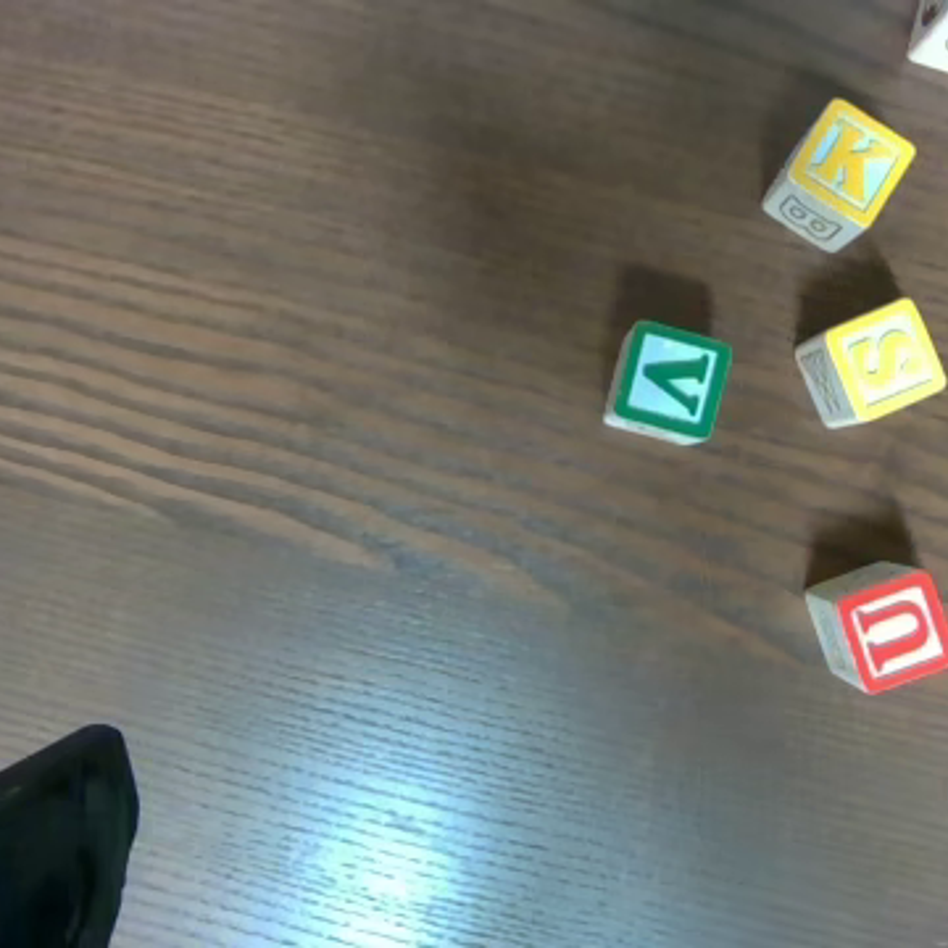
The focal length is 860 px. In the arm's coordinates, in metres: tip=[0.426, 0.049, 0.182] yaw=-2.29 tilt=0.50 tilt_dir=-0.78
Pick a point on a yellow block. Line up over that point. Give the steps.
Yellow block: at (851, 161)
Where the gripper would land: (514, 604)
Gap right in the picture ≈ 0.101 m
Gap up in the picture ≈ 0.139 m
Picture right, in the arm's axes = (cos(yaw), sin(yaw)) = (cos(-2.29), sin(-2.29)) = (-0.659, -0.752)
Picture up, in the arm's axes = (-sin(yaw), cos(yaw)) = (0.752, -0.659)
Move = gap right × picture right + gap up × picture up = 0.101 × (-0.659, -0.752) + 0.139 × (0.752, -0.659) = (0.038, -0.168) m
Goal = tip + move = (0.426, 0.049) + (0.038, -0.168) = (0.464, -0.119) m
Length of the move = √(0.038² + (-0.168)²) = 0.172 m
Lined up before moving (within 0.02 m)? 0.172 ≥ 0.02, so no
